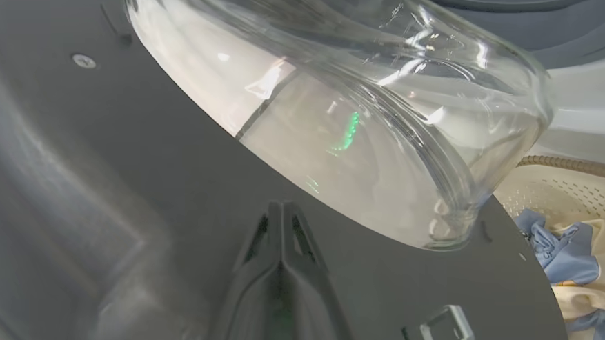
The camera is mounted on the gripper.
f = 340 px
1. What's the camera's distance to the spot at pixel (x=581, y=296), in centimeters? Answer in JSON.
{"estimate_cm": 39.1}
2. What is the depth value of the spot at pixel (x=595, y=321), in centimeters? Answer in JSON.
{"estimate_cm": 41.2}
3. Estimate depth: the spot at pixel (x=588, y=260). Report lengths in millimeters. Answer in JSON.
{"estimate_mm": 379}
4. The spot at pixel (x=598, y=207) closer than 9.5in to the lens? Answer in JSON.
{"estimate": false}
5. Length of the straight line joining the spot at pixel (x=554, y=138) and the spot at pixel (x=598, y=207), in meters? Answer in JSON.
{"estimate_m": 0.096}
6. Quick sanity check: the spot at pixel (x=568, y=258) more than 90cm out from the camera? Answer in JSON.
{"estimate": false}
